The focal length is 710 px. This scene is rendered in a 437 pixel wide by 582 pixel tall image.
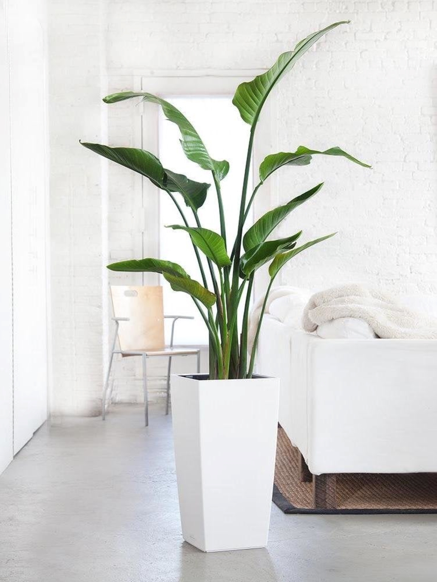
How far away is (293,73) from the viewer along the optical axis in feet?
16.1

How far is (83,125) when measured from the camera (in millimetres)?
4359

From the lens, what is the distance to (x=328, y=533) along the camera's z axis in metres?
2.26

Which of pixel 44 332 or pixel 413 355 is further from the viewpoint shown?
pixel 44 332

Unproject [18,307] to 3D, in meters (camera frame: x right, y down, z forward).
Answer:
(-1.00, 0.08, 3.53)

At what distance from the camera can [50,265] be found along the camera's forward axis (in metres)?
4.35

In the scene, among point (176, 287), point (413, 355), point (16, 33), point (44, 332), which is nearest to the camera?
point (176, 287)

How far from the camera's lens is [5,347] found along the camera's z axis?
3176mm

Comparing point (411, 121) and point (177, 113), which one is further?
point (411, 121)

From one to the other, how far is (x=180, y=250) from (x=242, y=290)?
2871 mm

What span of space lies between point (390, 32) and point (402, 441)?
134 inches

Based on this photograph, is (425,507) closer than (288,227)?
Yes

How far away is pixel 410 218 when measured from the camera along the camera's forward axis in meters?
4.91

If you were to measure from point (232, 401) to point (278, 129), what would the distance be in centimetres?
319

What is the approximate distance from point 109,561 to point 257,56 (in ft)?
12.4

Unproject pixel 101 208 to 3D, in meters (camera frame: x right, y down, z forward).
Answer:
(-0.74, -0.52, 4.48)

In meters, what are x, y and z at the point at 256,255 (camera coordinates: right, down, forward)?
(0.11, -0.11, 2.11)

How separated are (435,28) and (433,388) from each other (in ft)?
11.0

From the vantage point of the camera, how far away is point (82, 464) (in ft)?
10.5

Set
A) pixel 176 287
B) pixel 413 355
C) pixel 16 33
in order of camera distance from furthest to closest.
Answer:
pixel 16 33 → pixel 413 355 → pixel 176 287

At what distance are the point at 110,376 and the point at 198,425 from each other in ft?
9.38

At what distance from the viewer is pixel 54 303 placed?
4.33 m

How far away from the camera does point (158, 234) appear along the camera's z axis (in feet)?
16.3
